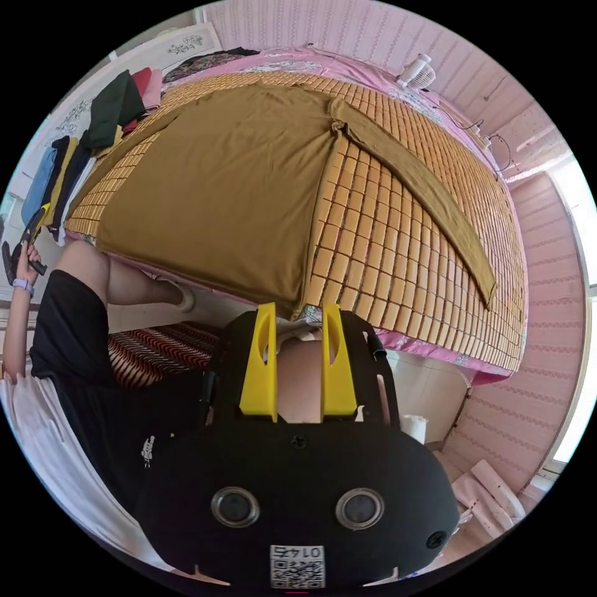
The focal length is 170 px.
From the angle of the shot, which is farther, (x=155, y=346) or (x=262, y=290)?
(x=155, y=346)

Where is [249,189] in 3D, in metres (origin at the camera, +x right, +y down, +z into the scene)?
(-0.072, -0.171, 0.226)

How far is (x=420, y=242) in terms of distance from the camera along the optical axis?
0.241 meters

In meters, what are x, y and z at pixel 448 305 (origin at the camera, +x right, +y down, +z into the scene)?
(0.263, 0.004, 0.235)

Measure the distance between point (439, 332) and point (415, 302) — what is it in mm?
76

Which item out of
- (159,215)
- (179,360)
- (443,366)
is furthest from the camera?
(443,366)

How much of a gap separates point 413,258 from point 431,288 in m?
0.059

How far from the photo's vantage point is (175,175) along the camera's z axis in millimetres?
223

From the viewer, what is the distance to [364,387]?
64 mm

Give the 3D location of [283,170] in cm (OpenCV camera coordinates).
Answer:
(-2.1, -21.1, 22.9)

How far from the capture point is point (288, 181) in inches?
8.97

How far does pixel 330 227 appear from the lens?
0.230 metres

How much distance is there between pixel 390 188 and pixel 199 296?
2.591ft

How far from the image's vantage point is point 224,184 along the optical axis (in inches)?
8.87

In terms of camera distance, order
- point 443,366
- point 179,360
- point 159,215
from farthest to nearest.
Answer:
point 443,366 > point 179,360 > point 159,215

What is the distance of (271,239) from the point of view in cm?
22.2

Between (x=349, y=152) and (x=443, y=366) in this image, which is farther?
(x=443, y=366)

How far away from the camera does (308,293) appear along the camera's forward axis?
0.739 feet

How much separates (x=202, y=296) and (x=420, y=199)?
2.720ft

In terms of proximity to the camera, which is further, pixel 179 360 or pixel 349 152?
pixel 179 360

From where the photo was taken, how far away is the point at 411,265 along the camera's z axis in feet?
0.777

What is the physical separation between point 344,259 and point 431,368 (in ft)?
3.098

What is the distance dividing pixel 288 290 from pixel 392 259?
16.1 centimetres
